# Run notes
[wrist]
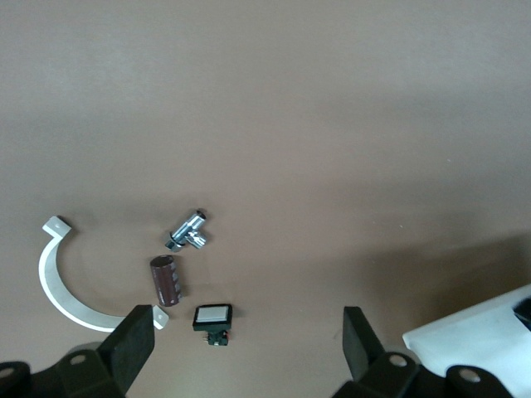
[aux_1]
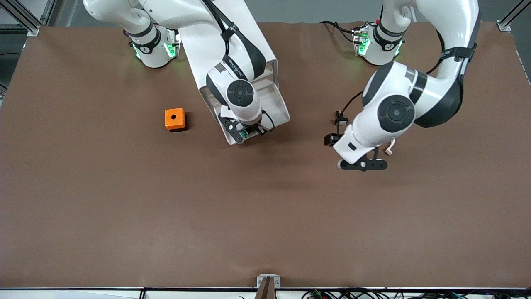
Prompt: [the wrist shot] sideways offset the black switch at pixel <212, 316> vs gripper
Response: Left 6.4 cm

